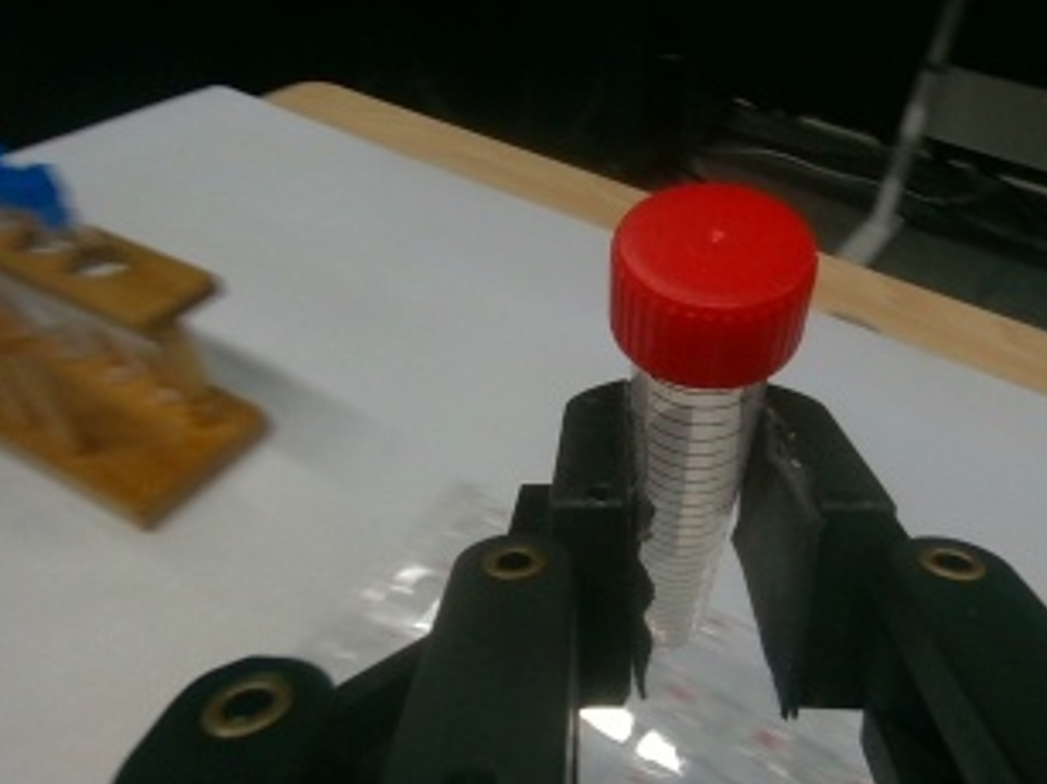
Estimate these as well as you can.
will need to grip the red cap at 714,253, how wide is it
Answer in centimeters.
1.6 centimetres.
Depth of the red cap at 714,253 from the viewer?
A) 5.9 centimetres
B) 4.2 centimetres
A
